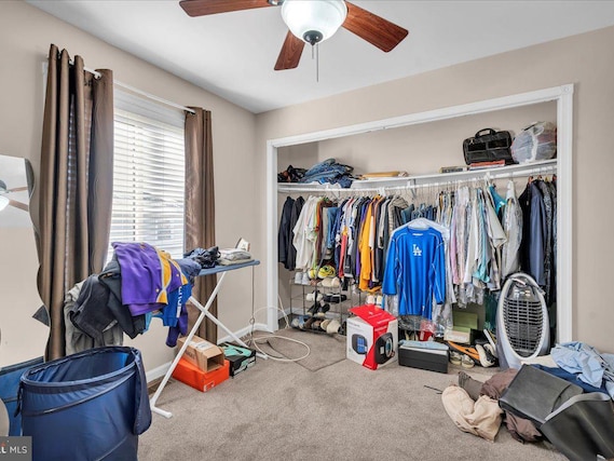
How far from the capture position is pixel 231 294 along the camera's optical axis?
3.47 meters

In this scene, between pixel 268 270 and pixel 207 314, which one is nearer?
pixel 207 314

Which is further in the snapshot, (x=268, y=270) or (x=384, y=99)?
(x=268, y=270)

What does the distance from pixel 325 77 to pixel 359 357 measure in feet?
8.42

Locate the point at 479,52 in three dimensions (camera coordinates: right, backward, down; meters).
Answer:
(1.36, -2.57, -1.41)

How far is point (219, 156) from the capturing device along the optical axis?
3.32 meters

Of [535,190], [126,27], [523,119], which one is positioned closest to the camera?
[126,27]

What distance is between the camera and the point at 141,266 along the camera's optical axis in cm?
174

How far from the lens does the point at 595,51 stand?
7.52 feet

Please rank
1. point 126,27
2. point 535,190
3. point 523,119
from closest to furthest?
point 126,27, point 535,190, point 523,119

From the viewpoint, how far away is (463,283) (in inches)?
116

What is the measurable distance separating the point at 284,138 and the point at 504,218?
7.68ft

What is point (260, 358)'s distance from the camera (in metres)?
3.02

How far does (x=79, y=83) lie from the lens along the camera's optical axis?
2.00 m

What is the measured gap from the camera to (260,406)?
2.23 m

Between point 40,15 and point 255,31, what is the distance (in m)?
1.30

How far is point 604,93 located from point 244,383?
133 inches

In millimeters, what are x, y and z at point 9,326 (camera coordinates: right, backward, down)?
(-1590, -1690, 513)

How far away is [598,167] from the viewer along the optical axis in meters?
2.29

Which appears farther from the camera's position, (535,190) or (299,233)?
(299,233)

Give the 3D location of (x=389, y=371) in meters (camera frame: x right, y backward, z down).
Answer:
(0.70, -2.78, 1.22)

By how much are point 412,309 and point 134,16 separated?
318 cm

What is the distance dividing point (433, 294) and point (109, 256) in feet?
9.15
